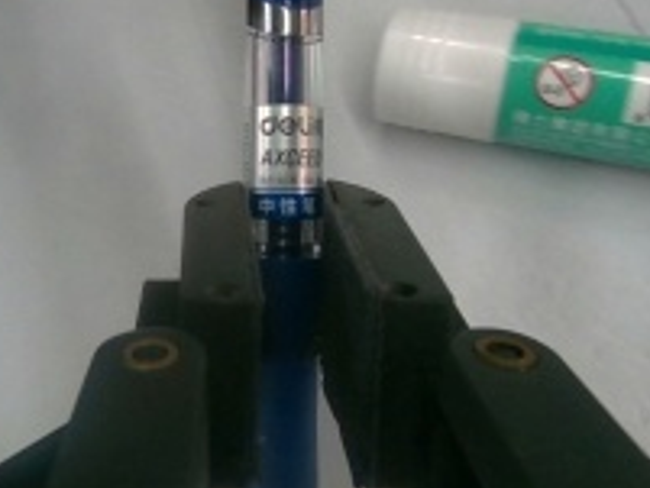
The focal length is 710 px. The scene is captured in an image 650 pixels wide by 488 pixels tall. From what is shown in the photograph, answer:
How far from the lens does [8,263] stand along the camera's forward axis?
17.9cm

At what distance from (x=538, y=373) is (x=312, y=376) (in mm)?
34

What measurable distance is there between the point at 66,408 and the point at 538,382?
13.2cm

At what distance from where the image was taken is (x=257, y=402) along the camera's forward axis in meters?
0.074

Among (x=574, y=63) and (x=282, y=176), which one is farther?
(x=574, y=63)

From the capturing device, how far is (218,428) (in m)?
0.073

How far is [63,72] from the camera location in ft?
0.618

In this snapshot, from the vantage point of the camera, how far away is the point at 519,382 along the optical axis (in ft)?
0.223

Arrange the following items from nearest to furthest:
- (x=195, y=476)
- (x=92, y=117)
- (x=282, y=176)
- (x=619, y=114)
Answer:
(x=195, y=476), (x=282, y=176), (x=619, y=114), (x=92, y=117)

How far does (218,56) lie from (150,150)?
1.20 inches

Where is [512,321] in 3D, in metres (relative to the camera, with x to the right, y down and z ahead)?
(0.038, 0.016, 0.155)

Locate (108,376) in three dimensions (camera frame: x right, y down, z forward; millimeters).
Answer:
(-20, 12, 63)

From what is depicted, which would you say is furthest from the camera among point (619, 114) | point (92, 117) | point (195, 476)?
point (92, 117)

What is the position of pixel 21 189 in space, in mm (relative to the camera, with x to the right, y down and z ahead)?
(-83, -15, 183)

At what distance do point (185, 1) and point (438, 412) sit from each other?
0.486 ft

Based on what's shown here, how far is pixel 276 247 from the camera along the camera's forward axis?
8.9 cm

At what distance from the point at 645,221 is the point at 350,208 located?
8.9 centimetres

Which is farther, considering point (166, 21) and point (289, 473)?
point (166, 21)

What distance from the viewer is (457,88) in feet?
0.473

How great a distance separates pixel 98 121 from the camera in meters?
0.183

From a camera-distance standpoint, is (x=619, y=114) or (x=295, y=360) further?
(x=619, y=114)

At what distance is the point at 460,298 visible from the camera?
0.518ft

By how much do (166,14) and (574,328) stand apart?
0.418 ft
